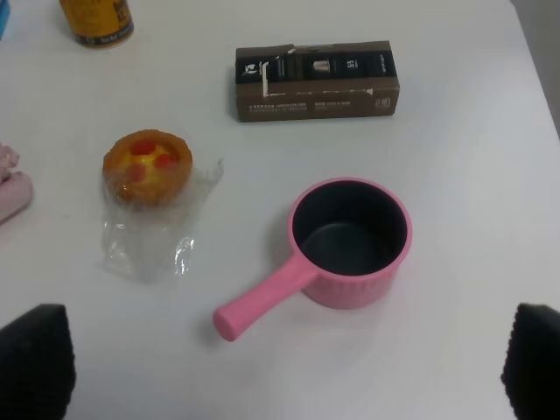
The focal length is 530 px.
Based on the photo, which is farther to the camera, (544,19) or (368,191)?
(544,19)

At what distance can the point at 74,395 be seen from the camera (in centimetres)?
33.0

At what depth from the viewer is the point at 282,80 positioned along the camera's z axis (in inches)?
17.77

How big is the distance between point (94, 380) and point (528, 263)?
302 millimetres

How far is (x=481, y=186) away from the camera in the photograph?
0.42m

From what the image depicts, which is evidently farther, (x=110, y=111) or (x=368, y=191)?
(x=110, y=111)

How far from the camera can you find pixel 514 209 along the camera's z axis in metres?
0.40

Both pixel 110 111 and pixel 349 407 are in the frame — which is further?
pixel 110 111

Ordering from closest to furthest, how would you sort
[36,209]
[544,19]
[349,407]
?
[349,407] → [36,209] → [544,19]

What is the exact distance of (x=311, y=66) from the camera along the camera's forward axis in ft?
1.50

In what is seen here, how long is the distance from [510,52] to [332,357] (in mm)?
359

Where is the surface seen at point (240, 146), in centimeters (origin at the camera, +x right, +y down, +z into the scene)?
(-3.3, -5.8, 45.4)

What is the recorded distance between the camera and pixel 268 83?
17.73 inches

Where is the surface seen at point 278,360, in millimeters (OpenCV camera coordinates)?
(0, 95, 339)

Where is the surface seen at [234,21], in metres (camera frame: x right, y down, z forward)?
(-0.046, -0.204, 0.564)

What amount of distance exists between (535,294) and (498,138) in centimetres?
14.7

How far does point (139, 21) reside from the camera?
0.57 meters

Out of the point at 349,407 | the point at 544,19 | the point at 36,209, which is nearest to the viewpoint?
the point at 349,407

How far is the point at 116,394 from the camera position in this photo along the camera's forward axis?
0.33 m

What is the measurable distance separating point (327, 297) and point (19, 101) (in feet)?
1.15

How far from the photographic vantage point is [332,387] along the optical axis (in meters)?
0.33

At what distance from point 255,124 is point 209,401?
24.2 cm

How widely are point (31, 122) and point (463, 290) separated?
0.39 metres
